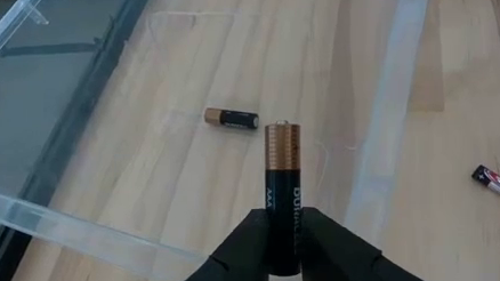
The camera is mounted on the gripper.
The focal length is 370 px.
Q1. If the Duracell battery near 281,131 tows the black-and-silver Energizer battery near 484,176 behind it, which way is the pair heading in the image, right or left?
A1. Left.

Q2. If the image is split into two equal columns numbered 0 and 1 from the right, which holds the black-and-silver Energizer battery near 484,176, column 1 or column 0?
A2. Column 0.

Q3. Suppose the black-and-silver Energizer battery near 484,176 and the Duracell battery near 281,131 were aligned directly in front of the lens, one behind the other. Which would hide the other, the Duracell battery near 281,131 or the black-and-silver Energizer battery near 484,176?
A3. The Duracell battery.

